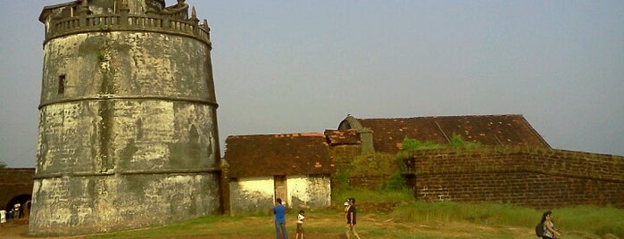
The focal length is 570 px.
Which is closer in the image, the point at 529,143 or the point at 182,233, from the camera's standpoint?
the point at 182,233

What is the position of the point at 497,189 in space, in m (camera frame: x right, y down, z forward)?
(5.24, 1.98, 16.14)

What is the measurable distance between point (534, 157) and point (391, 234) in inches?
241

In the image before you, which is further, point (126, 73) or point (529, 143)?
point (529, 143)

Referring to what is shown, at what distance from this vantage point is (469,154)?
1631 centimetres

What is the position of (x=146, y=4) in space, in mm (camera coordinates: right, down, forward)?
(-4801, -3334, 16641)

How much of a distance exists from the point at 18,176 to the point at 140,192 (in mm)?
10999

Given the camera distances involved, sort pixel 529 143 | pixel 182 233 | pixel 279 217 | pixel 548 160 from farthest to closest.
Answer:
pixel 529 143
pixel 548 160
pixel 182 233
pixel 279 217

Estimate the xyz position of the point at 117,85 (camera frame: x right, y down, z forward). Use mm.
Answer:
(-5245, -926, 15430)

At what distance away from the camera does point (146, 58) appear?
15.8 m

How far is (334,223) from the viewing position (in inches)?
569

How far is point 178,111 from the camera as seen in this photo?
16.1 metres

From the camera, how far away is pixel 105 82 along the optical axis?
15.4m

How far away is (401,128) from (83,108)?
11.1 metres

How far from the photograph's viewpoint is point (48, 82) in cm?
1622

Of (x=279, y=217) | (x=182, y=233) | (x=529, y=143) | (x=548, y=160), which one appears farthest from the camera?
(x=529, y=143)

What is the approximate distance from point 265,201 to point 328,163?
2143mm

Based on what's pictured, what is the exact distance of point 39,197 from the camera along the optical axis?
1577 centimetres

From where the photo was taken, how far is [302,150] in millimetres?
17406

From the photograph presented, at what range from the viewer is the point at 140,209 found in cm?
1523

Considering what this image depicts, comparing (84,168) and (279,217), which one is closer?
(279,217)

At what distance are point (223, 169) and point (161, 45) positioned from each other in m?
4.17

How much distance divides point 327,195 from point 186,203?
159 inches
